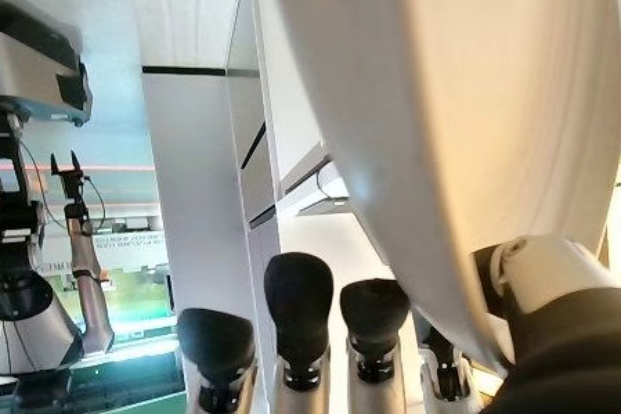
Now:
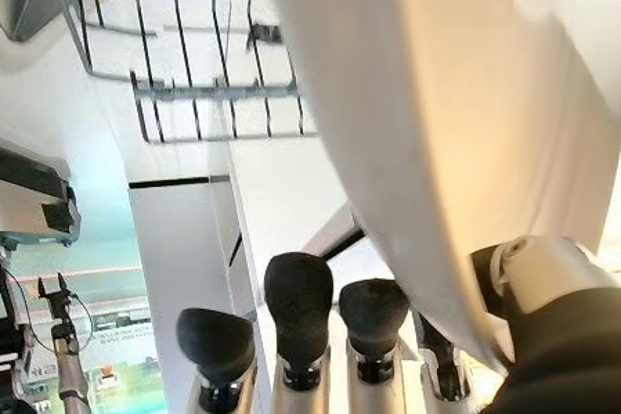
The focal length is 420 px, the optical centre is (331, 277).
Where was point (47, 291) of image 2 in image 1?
[61, 168]
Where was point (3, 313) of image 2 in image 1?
[15, 187]
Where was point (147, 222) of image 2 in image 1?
[160, 112]
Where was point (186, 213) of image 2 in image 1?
[200, 108]
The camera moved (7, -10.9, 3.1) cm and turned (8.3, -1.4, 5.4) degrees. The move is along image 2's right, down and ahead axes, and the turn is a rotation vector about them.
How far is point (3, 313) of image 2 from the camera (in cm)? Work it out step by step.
Same point in image 1: (15, 187)
Lens distortion: small
With the camera's turn undone = (15, 187) rotated by (-8.3, 1.4, -5.4) degrees = (31, 279)
Shift in y = 279 - 313 = -34 px
Pixels from centre = 279 - 277 = 2 px
Depth = (focal length * move down - pixels from centre * move ahead) / shift = (420 * (-10.9) - 2 * 3.1) / (-34) = (-4578 - 6.2) / (-34) = -4584.2 / (-34) = 134.8 cm
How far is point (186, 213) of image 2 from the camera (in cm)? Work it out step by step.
Same point in image 1: (200, 108)
Lens distortion: small
With the camera's turn undone = (200, 108) rotated by (-8.3, 1.4, -5.4) degrees = (205, 188)
Shift in y = 188 - 213 = -25 px
Pixels from centre = 188 - 277 = -89 px
Depth = (focal length * move down - pixels from centre * move ahead) / shift = (420 * (-10.9) - (-89) * 3.1) / (-25) = (-4578 - (-275.9)) / (-25) = -4302.1 / (-25) = 172.1 cm
